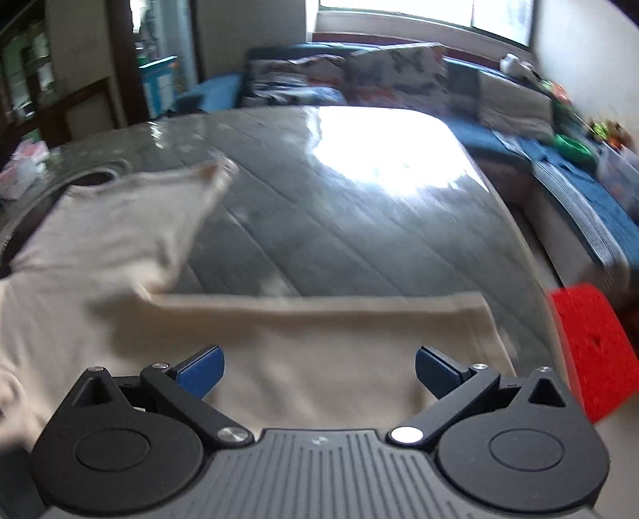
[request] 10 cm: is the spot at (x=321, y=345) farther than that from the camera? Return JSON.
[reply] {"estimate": true}
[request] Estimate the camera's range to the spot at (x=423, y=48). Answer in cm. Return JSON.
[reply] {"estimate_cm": 133}
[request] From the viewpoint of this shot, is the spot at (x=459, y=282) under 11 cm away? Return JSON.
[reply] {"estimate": false}
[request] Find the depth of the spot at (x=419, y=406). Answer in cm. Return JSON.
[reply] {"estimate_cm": 15}
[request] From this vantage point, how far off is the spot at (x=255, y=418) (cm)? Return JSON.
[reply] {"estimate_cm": 14}
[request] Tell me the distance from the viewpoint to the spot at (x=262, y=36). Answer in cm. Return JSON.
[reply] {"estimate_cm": 150}
